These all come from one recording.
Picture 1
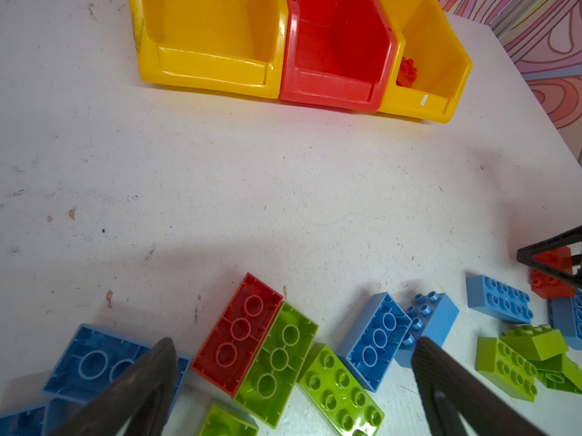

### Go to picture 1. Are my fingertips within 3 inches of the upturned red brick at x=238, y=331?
no

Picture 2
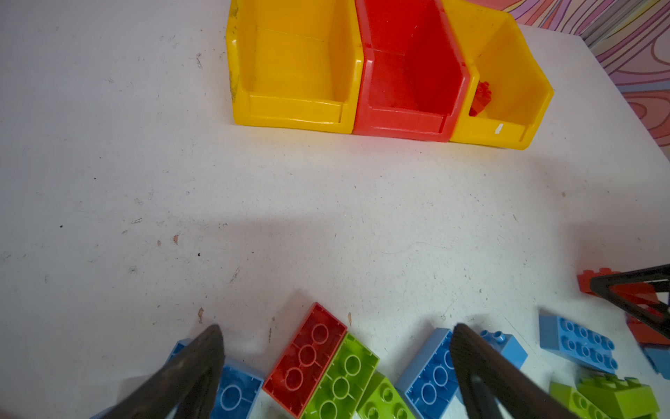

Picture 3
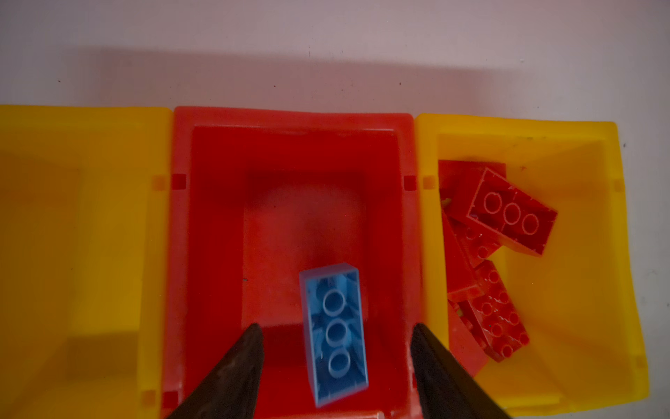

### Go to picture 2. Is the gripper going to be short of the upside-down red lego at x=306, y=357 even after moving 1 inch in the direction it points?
yes

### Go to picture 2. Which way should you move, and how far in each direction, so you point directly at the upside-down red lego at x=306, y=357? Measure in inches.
left: 0.9, down: 3.5

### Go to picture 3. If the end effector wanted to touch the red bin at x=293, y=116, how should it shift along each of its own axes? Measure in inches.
left: 0.8, up: 2.8, forward: 2.5

